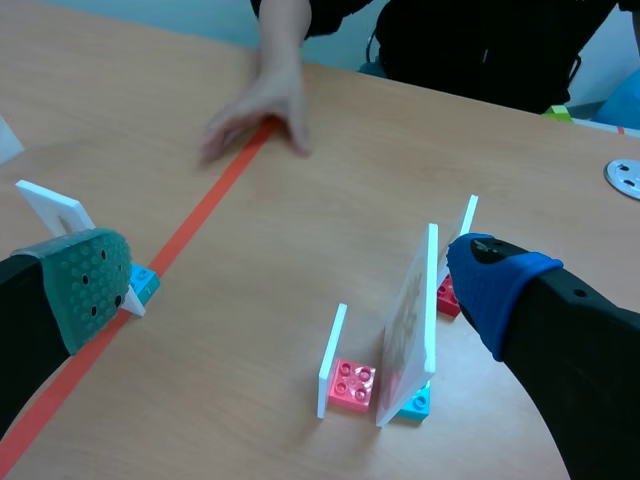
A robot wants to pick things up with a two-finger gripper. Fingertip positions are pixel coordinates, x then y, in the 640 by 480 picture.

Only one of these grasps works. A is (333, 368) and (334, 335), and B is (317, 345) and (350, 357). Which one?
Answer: B

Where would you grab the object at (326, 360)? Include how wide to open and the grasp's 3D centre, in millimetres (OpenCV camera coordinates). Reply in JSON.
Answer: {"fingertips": [[313, 350], [351, 361]], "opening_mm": 28, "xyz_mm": [4, 84, 278]}

